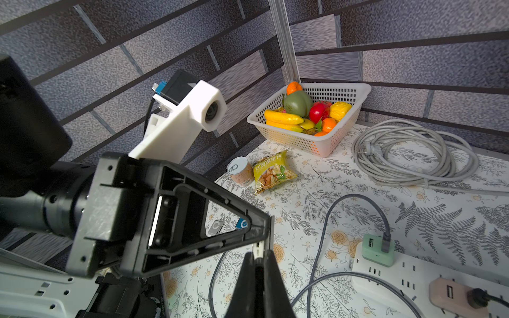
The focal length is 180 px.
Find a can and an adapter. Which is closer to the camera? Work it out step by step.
Can: pixel (239, 168), depth: about 55.6 cm
Adapter: pixel (373, 254), depth: about 27.6 cm
Depths: 27.6 < 55.6
Answer: adapter
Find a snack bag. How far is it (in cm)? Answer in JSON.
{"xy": [271, 170], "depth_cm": 52.2}
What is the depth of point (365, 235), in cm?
28.9
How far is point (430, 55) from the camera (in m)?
0.40
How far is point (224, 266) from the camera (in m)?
0.42
